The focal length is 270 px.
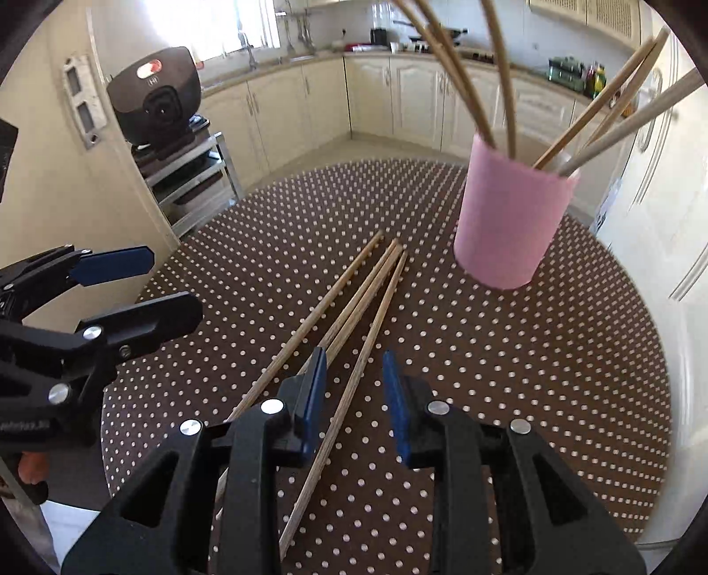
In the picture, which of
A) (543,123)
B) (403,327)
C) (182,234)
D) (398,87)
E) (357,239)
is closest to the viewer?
(403,327)

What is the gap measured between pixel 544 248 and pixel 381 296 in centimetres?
13.4

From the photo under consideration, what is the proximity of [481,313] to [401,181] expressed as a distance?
192 mm

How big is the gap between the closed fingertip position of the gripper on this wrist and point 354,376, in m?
0.04

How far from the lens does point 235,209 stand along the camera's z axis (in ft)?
1.01

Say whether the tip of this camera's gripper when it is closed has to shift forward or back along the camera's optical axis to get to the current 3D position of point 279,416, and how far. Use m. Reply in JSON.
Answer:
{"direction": "back", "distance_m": 0.054}

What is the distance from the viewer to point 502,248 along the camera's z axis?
171mm

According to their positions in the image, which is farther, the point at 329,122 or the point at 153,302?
the point at 329,122

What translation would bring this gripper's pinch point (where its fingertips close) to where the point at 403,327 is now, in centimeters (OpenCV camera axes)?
(3.5, -1.0, 6.0)

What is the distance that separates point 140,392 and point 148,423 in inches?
1.16

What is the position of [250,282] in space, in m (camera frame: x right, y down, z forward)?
(-0.088, -0.006, 0.228)

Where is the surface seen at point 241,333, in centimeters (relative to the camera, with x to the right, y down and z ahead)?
(-8.5, 3.4, 19.8)

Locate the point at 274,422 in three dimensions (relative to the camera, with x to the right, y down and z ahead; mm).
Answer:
(-23, 40, 73)

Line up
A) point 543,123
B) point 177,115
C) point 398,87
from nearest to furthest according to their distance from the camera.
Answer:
point 177,115 → point 543,123 → point 398,87

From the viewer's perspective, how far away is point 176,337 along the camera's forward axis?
3.95 inches

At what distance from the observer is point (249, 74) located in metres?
1.09

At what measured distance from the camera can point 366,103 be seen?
5.543ft

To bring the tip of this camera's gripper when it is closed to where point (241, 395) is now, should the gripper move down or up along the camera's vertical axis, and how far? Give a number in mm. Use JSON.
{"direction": "down", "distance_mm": 36}

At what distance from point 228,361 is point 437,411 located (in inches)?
6.23

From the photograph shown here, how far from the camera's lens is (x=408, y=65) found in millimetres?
1274

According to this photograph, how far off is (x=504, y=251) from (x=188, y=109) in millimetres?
839

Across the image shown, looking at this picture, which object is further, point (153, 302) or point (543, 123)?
point (543, 123)

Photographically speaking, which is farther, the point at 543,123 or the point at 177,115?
the point at 543,123

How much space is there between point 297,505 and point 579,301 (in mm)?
268

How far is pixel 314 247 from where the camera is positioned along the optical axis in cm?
24.8

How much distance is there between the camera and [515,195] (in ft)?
0.45

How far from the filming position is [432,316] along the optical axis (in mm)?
191
